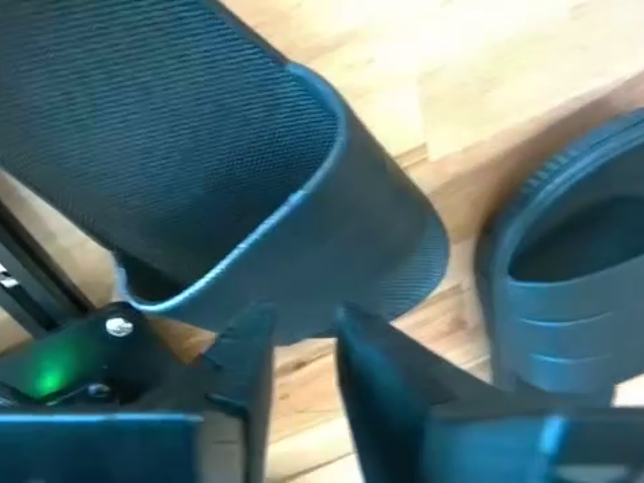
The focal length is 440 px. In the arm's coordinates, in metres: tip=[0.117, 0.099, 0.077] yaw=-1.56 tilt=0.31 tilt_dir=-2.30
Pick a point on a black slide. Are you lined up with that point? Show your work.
Black slide: pixel (585, 262)
Going straight down, the gripper lands at: (284, 260)
Gap right in the picture ≈ 0.168 m
Gap up in the picture ≈ -0.050 m
Picture right, in the arm's axes = (cos(yaw), sin(yaw)) = (cos(-1.56), sin(-1.56)) = (0.011, -1.000)
Picture up, in the arm's axes = (-sin(yaw), cos(yaw)) = (1.000, 0.011)
Move = gap right × picture right + gap up × picture up = 0.168 × (0.011, -1.000) + (-0.050) × (1.000, 0.011) = (-0.048, -0.169) m
Target = tip + move = (0.117, 0.099) + (-0.048, -0.169) = (0.069, -0.070) m
Length of the move = √((-0.048)² + (-0.169)²) = 0.176 m
Lined up (within 0.02 m)? 0.176 ≥ 0.02, so no
